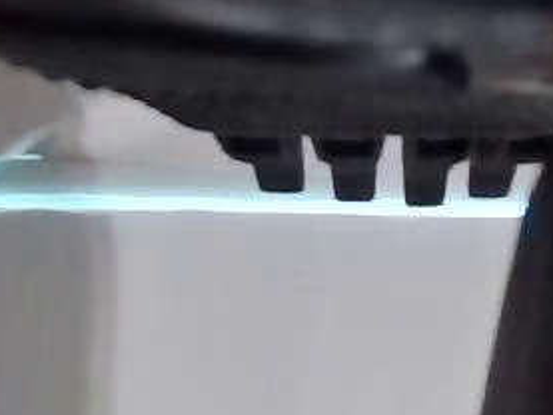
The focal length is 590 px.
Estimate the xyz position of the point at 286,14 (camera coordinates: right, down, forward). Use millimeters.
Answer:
(1, -18, 57)

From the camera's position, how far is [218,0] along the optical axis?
0.188 ft

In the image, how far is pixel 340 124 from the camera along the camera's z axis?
0.257 feet

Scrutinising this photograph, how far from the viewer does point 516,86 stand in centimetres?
5.8

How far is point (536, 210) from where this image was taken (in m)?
0.060

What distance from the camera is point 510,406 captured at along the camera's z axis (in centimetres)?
6.1

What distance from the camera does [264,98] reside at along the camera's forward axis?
0.069 meters

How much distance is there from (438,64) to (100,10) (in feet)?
0.104

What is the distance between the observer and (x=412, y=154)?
0.325 ft

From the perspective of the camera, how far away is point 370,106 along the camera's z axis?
0.069 m

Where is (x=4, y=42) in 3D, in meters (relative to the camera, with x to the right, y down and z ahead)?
(-0.026, -0.016, 0.066)

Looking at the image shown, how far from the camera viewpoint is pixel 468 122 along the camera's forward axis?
70 millimetres

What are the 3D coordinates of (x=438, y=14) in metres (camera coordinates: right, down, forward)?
(0.015, -0.018, 0.054)
